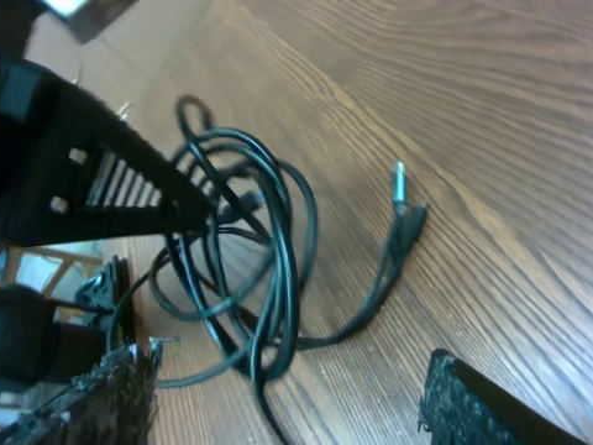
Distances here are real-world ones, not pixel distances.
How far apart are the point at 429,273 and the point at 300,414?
13.7 cm

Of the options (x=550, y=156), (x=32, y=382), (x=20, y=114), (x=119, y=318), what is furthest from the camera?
(x=119, y=318)

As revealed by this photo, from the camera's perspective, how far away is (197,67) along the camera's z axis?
69.0cm

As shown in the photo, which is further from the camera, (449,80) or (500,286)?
(449,80)

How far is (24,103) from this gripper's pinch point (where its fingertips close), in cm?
11.8

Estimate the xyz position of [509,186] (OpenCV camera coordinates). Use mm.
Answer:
(137, -23, 256)

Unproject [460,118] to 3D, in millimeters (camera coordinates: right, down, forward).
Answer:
(123, -79, 301)

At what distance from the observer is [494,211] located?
0.256 metres

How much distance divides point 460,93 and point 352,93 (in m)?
0.113

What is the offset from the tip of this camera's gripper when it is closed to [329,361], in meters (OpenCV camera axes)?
(0.024, 0.067, 0.197)

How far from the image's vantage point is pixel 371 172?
337 millimetres

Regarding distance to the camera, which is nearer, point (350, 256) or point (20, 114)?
point (20, 114)

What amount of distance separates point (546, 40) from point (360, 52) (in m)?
0.178

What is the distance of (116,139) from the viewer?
162 mm

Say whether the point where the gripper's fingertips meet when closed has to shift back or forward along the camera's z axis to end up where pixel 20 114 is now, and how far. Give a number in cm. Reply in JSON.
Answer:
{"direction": "forward", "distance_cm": 3.3}

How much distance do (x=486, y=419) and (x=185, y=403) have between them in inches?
14.23

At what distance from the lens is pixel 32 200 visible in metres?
0.151

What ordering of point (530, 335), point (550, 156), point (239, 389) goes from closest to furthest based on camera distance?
point (530, 335)
point (550, 156)
point (239, 389)

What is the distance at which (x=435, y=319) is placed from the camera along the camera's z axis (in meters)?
0.254

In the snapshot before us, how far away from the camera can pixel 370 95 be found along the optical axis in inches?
14.75

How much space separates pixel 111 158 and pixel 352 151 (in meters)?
0.234

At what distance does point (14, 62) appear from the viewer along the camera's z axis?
0.126 meters

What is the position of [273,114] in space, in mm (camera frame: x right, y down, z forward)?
(-27, -127, 470)

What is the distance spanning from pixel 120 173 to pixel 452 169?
0.221m

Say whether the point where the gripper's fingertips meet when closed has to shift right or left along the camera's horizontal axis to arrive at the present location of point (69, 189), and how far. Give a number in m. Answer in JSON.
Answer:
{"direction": "left", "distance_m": 0.090}

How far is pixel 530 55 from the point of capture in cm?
28.2

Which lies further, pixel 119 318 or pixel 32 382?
pixel 119 318
